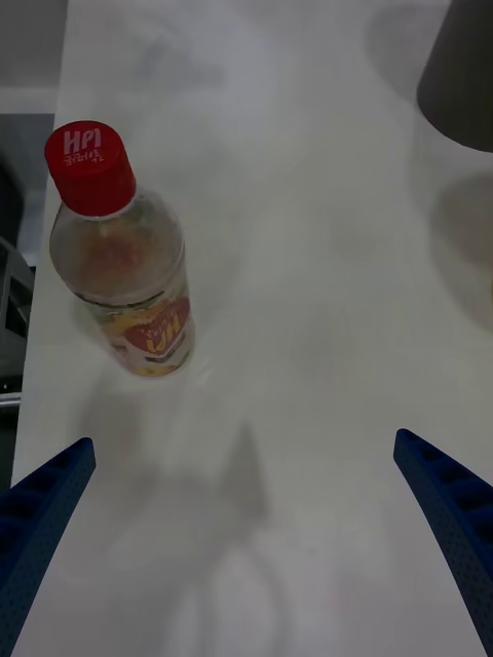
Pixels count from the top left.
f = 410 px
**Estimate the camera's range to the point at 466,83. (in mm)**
The z-distance from the camera to the point at 466,83 is 414 mm.

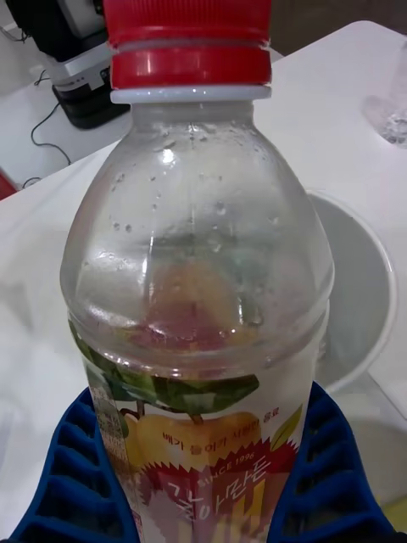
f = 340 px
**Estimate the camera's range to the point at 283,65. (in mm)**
The z-distance from the camera to the point at 283,65 is 809 mm.

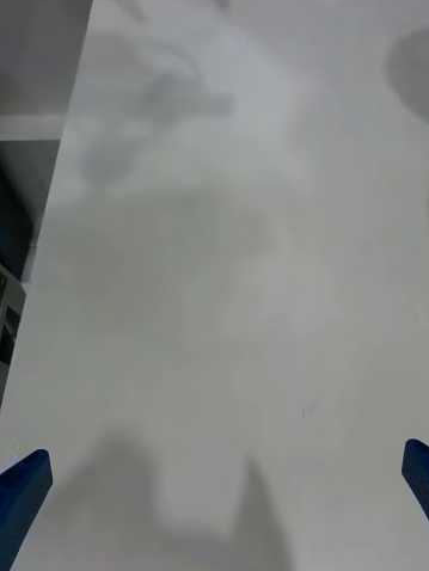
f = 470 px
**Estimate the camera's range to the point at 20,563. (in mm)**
The z-distance from the camera to the point at 20,563 is 292 mm.

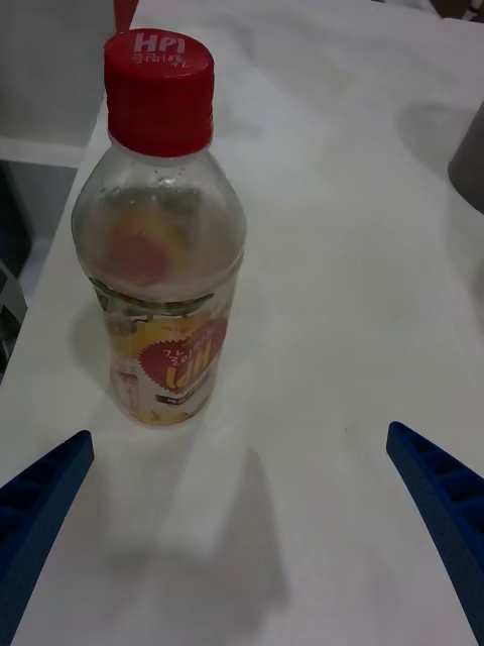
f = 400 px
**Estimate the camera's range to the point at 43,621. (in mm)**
The z-distance from the camera to the point at 43,621 is 189 mm.

